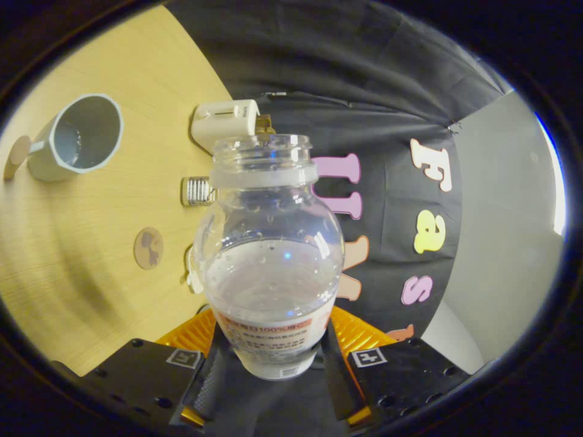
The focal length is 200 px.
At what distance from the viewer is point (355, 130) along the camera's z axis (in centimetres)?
87.4

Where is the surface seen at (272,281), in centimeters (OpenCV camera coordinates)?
(-0.7, 2.7, 7.0)

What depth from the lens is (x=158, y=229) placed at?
32.4 cm

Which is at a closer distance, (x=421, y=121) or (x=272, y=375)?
(x=272, y=375)

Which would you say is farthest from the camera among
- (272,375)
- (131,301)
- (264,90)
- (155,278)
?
(264,90)

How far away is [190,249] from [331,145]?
0.78 metres

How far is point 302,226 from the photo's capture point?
73 millimetres

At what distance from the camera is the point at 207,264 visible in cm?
7.2

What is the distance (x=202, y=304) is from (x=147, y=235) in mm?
367

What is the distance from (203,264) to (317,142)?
36.05 inches

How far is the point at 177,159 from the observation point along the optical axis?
38.7cm

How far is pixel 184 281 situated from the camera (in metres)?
0.42

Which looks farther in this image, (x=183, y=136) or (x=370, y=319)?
(x=370, y=319)

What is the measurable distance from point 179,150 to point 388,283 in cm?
105.4

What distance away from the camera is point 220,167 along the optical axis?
71mm

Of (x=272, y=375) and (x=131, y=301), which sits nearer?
(x=272, y=375)

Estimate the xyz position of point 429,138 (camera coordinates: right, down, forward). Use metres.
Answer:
(0.835, -0.561, 0.888)

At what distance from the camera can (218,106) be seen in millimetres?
400

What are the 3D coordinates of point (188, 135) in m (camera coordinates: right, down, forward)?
(-0.257, -0.248, 0.417)

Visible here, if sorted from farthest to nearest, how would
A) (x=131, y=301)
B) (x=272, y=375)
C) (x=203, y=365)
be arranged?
(x=131, y=301), (x=272, y=375), (x=203, y=365)

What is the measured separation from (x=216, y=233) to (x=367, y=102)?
44.49 inches

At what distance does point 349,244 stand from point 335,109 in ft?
2.56

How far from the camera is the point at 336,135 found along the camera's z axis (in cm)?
87.1
